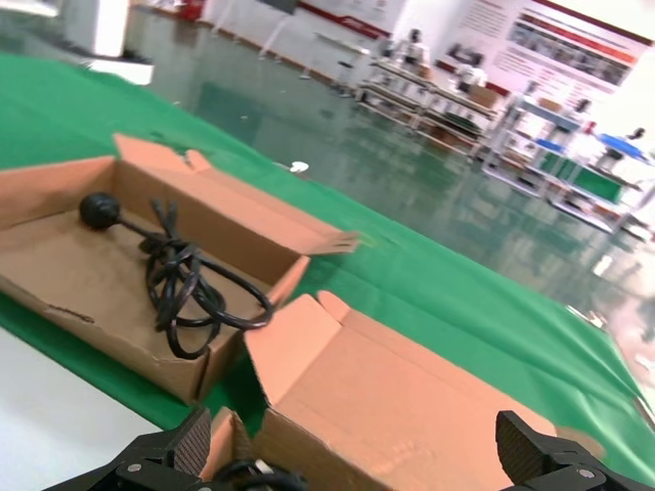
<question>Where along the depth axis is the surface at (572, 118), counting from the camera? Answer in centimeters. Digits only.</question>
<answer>585.2</answer>
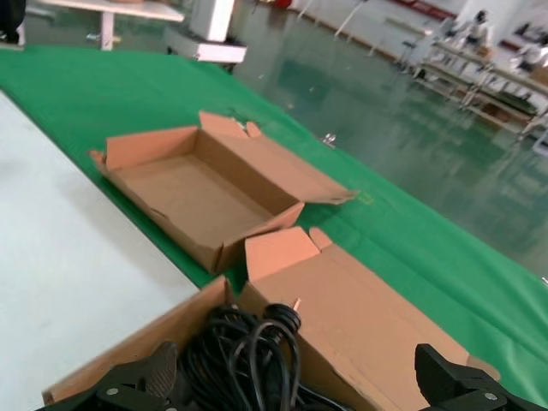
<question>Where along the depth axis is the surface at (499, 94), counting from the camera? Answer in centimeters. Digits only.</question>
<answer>531.7</answer>
